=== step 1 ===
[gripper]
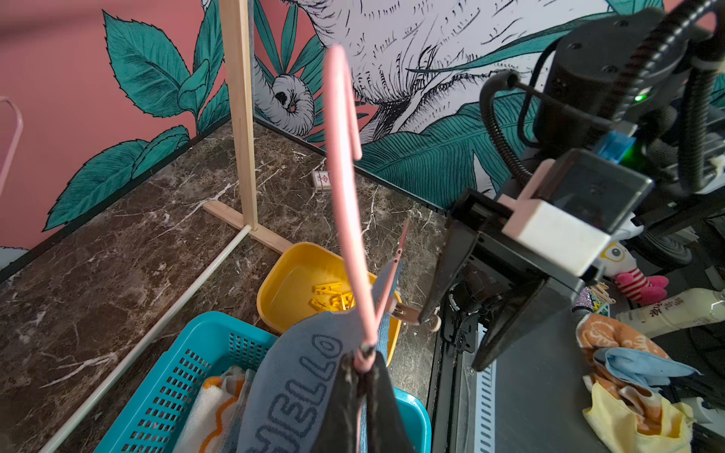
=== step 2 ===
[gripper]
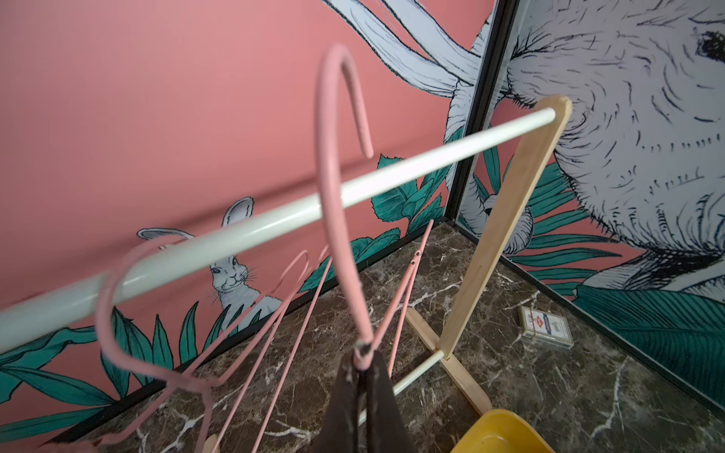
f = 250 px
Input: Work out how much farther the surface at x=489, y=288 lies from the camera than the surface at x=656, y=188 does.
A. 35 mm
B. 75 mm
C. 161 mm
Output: C.
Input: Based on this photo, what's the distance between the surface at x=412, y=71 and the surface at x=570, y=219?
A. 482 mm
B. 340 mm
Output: A.
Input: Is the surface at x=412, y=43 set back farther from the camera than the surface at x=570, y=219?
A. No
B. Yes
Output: A.
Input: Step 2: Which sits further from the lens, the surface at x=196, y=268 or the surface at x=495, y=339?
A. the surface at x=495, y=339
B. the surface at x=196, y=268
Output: A.
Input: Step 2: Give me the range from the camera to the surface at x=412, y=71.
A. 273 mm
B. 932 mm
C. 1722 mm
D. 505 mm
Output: D.
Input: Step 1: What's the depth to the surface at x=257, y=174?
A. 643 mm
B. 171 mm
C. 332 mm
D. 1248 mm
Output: A.
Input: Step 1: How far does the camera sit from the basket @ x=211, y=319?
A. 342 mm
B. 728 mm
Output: A.
